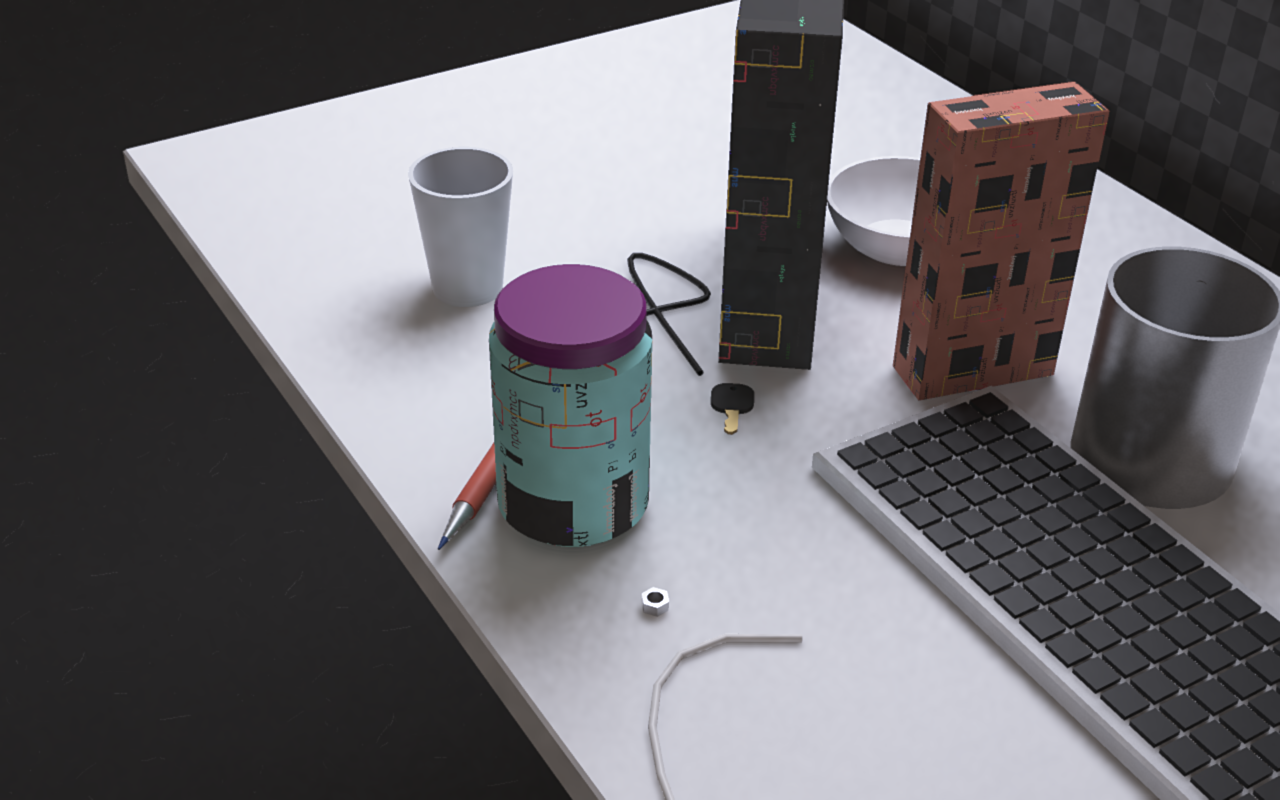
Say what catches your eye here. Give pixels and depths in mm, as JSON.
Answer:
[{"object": "box", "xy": [778, 178], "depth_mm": 907}, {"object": "key", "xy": [732, 403], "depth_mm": 951}]

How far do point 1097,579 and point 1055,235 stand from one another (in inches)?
8.25

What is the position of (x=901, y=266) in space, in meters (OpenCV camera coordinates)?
(0.176, -0.090, 1.081)

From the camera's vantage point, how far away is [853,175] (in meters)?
1.112

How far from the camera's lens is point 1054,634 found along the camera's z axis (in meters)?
0.785

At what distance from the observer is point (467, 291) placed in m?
1.026

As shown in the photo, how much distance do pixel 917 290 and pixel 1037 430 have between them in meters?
0.106

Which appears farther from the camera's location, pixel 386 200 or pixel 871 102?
pixel 871 102

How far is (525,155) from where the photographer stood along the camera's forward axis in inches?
47.16

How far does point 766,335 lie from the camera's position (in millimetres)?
972

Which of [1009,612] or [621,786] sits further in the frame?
[1009,612]

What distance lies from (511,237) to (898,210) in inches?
10.68

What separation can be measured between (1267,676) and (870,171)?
1.574 feet

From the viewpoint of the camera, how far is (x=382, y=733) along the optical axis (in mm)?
1678

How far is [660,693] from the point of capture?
0.769 metres

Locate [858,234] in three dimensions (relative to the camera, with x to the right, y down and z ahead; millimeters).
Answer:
(143, -109, 1051)

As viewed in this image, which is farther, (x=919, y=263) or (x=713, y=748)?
(x=919, y=263)

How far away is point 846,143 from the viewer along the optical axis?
122.0 centimetres
